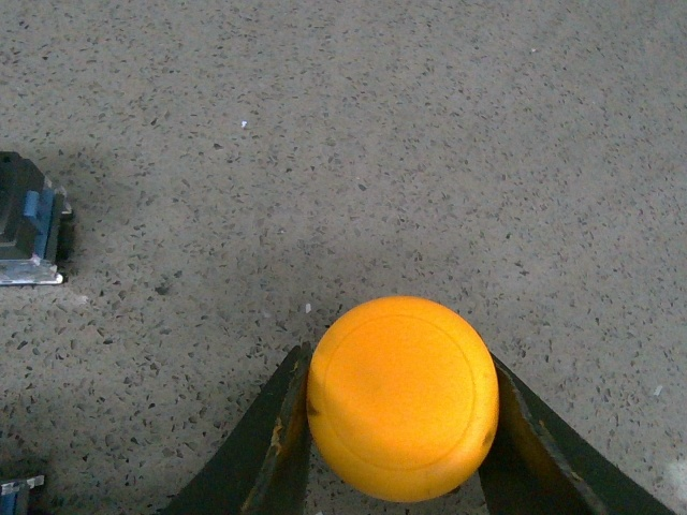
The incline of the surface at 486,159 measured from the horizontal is 0 deg.
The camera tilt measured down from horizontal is 63 deg.
